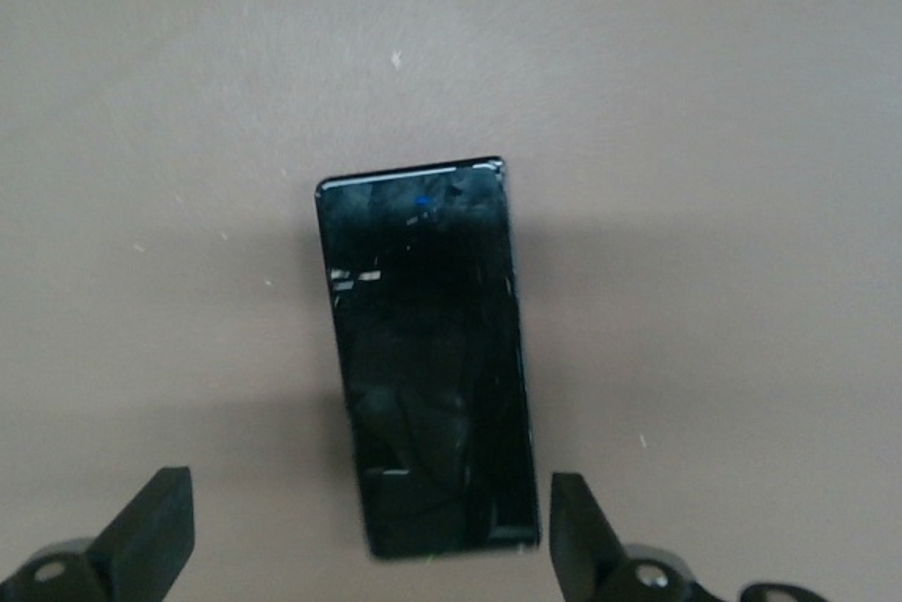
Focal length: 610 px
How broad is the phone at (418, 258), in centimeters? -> 6.7
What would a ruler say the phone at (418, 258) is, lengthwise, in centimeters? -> 15.1
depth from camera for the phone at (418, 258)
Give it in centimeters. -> 21.8
